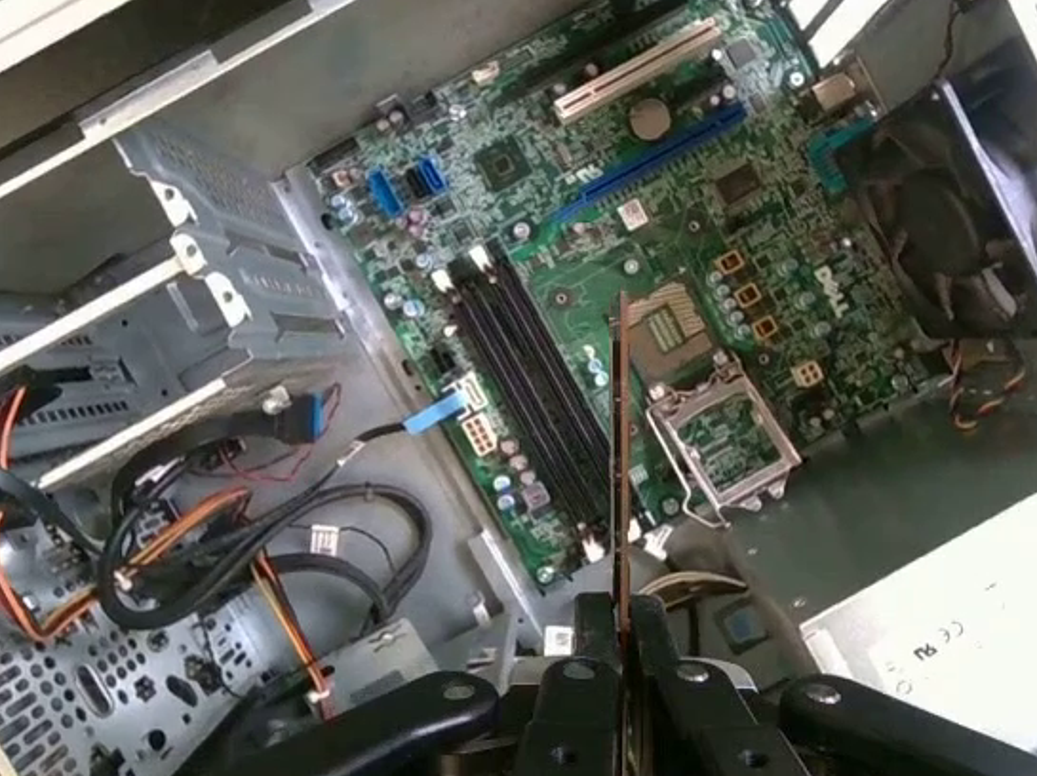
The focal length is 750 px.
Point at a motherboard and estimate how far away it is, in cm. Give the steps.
Position in the image: (625, 151)
Opposite edges: (520, 42), (752, 509)
Size in pixels = √((752 - 520)² + (509 - 42)²) = 521 px
Actual size ≈ 25.2 cm
Depth = focal length × actual size / size in pixels = 750 × 25.2 / 521 = 36.3 cm
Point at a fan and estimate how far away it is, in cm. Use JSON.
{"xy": [967, 189], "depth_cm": 24.8}
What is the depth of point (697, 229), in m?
0.373
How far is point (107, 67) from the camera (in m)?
0.215
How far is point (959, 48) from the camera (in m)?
0.256
